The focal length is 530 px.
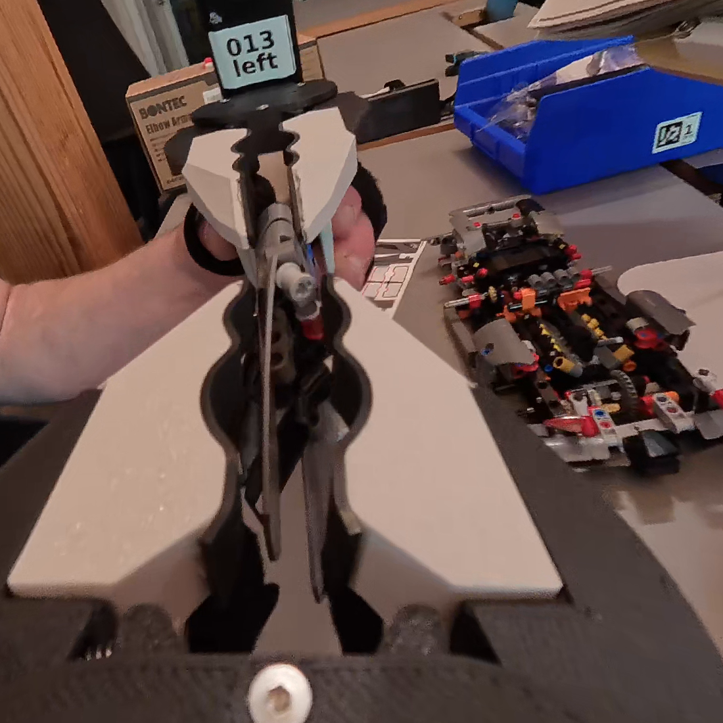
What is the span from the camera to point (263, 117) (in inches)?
9.19

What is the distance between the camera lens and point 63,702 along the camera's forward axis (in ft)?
0.154

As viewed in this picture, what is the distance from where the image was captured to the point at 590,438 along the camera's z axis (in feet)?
0.966

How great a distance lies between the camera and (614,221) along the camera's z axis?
1.672ft

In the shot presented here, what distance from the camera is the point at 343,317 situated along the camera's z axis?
4.61 inches

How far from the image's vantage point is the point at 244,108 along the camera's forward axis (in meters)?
0.240

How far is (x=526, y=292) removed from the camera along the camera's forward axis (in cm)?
36.6

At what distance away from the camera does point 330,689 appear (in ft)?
0.172
